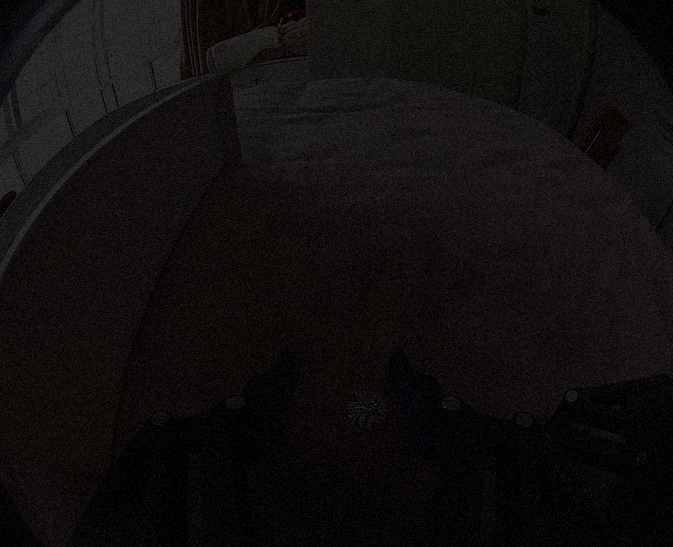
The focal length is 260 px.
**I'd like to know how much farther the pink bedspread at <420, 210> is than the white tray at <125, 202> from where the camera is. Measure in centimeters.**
Around 9.3cm, I think.

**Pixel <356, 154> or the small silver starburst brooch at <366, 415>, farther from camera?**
It would be pixel <356, 154>.

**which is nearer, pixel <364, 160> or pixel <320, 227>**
Pixel <320, 227>, by the look of it.

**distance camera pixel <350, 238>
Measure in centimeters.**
Approximately 16.7cm.

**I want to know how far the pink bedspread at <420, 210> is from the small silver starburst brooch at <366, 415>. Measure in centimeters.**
Close to 15.4cm.

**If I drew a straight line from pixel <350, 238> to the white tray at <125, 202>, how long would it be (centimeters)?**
Somewhere around 14.0cm.

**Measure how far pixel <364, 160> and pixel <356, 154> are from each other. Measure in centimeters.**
The distance is about 1.6cm.

